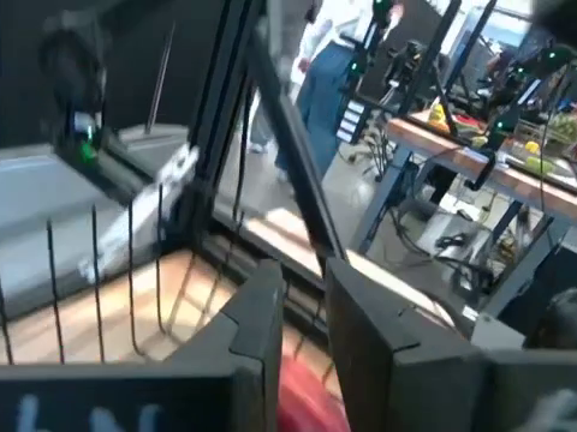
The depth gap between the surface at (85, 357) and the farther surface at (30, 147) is 1.726 m.
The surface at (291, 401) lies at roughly 0.229 m from the camera.
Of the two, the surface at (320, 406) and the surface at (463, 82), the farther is the surface at (463, 82).
